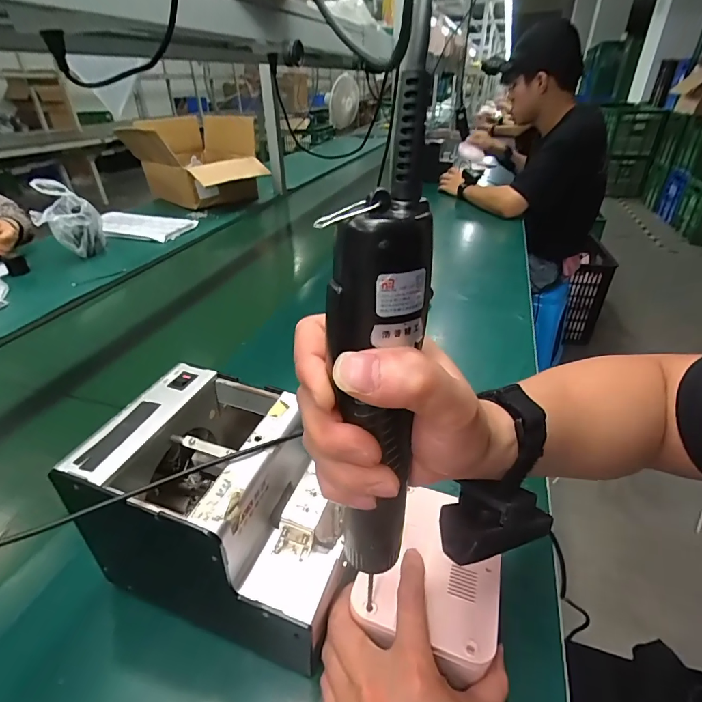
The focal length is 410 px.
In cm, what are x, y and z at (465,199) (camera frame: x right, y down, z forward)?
(37.6, -49.9, 133.9)

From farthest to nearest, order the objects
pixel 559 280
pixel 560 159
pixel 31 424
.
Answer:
pixel 559 280, pixel 560 159, pixel 31 424

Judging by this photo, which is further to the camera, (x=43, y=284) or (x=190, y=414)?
(x=43, y=284)

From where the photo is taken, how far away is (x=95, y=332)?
1182mm

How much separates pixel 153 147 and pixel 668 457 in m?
1.532

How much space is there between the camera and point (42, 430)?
0.520 metres

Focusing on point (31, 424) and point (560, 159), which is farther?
point (560, 159)

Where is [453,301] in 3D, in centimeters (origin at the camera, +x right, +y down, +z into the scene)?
(19.6, -9.4, 77.6)

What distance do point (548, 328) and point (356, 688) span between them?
1.476m

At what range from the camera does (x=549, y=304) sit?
145.1 cm

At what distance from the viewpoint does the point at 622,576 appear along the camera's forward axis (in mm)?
1041

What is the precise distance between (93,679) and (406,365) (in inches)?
12.88

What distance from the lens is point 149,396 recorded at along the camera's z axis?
0.311 metres

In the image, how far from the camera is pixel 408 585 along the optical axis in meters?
0.270

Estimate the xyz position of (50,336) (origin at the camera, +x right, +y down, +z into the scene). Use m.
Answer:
(-0.829, -0.040, 1.124)

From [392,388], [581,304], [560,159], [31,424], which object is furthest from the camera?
[581,304]

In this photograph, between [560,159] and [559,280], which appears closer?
[560,159]

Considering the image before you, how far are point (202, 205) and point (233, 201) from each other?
0.344 feet

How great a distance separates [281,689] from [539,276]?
1422 mm

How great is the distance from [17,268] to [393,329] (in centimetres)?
107.4

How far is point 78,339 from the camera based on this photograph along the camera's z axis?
1165 mm

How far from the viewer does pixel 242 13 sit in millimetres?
525

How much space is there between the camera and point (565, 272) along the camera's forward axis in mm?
1426
